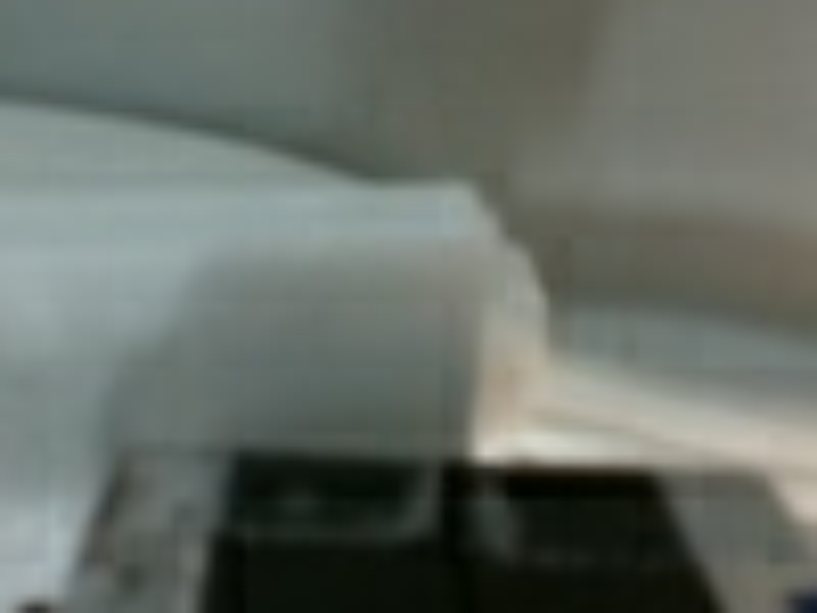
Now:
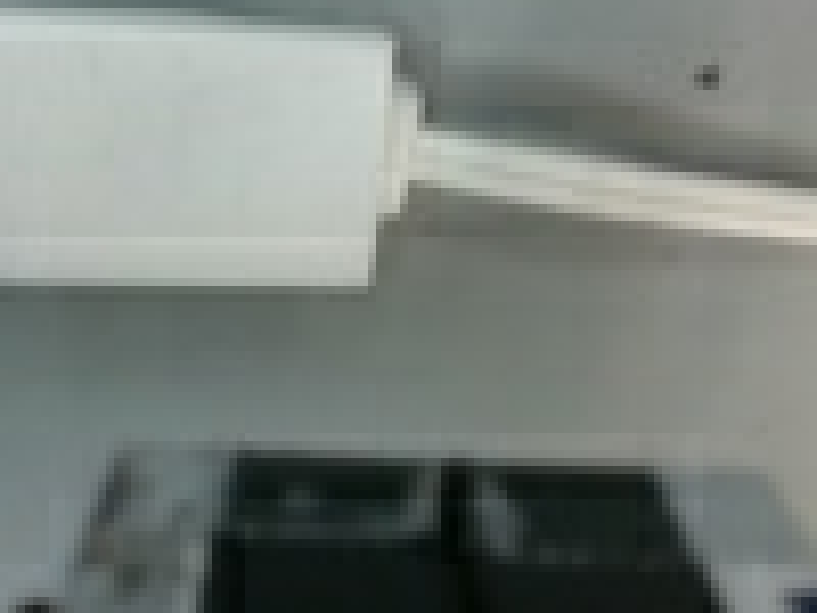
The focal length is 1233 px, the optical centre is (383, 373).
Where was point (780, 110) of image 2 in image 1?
out of view
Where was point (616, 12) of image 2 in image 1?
out of view
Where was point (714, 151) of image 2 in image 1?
out of view
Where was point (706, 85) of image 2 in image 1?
out of view
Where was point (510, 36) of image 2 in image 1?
[719, 164]
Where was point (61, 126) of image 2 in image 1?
out of view
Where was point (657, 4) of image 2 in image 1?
out of view
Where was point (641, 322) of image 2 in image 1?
out of view
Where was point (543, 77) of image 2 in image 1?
[776, 240]
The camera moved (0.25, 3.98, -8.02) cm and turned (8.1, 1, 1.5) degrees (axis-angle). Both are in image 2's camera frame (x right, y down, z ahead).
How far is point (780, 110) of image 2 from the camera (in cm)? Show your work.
Match in image 1: out of view, so can't triangulate
Estimated depth ≈ 16.0 cm
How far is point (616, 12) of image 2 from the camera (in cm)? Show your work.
Match in image 1: out of view, so can't triangulate
Estimated depth ≈ 15.4 cm
